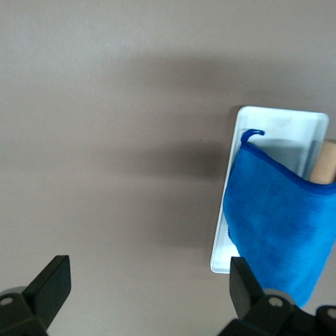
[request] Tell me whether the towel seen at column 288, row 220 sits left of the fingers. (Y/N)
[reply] N
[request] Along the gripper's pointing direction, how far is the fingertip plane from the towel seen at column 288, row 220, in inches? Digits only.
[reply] 3.1
